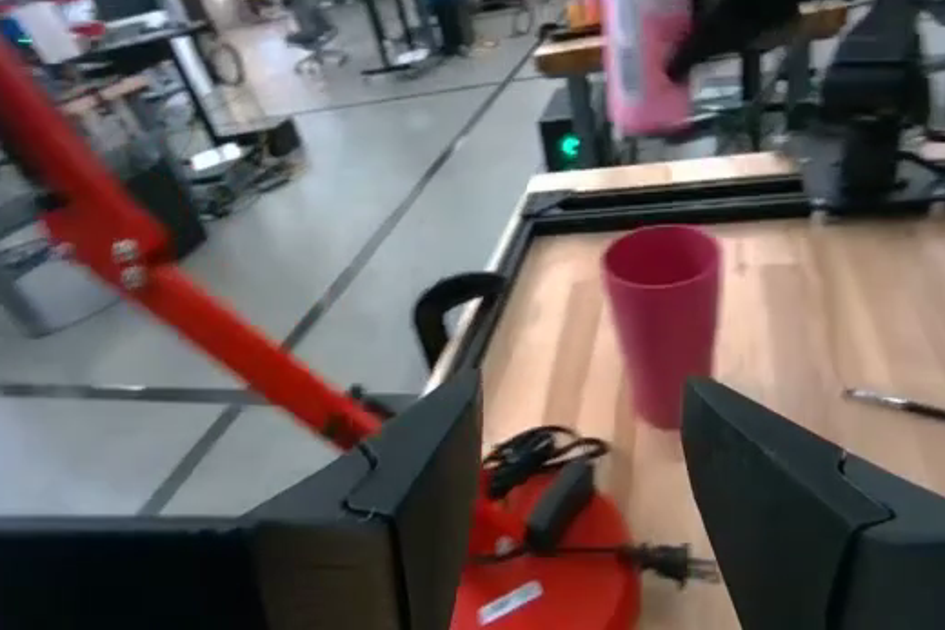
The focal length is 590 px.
how far till the fingertips are even with the pink paint bottle at (638,11)
Answer in inches.
11.4in
Going 6in along the direction the fingers point: short of the red cup at (662,260) still?
yes
left or right of the jaws: the pink paint bottle at (638,11)
right
